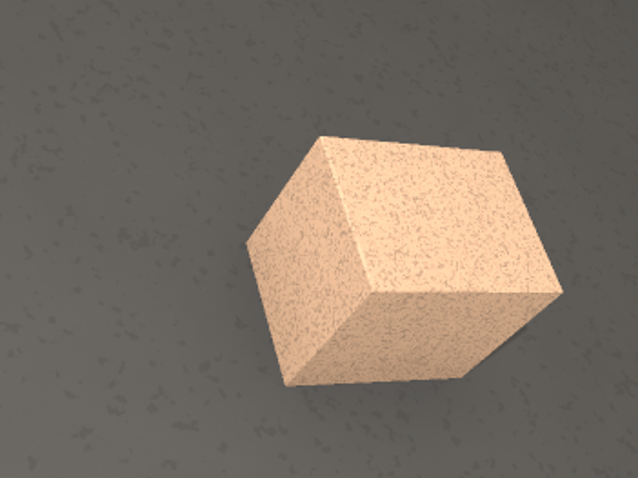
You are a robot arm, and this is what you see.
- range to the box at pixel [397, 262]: 34 centimetres.
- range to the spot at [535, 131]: 54 centimetres.
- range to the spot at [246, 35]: 48 centimetres.
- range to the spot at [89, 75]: 42 centimetres.
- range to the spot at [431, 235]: 35 centimetres.
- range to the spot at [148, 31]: 45 centimetres.
